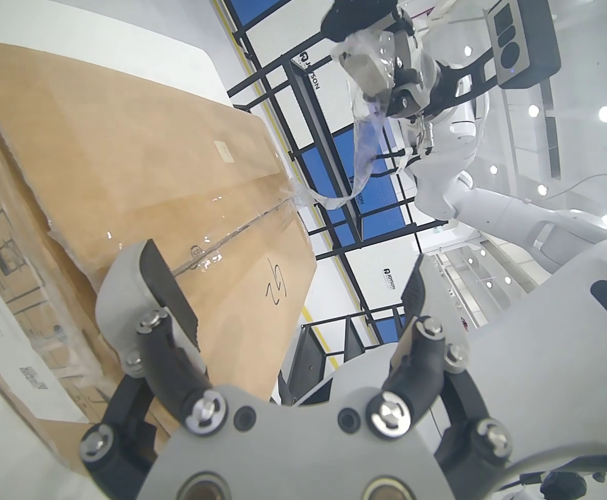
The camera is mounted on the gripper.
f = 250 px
What's the z-distance of the spot at column 276, row 370 from the camera in cm?
20.1
What's the z-distance of the spot at column 214, row 123 from the camera in cm?
21.5
What's the z-distance of the box @ column 138, row 142 from the camera in cm?
12.8
What's the z-distance of the spot at column 73, row 135 from the camera in cm?
9.6
What's the z-distance of the spot at column 55, row 32 from the camera in cm?
23.8
What's the z-distance of the spot at column 244, row 26 from the camera in cm?
242.2
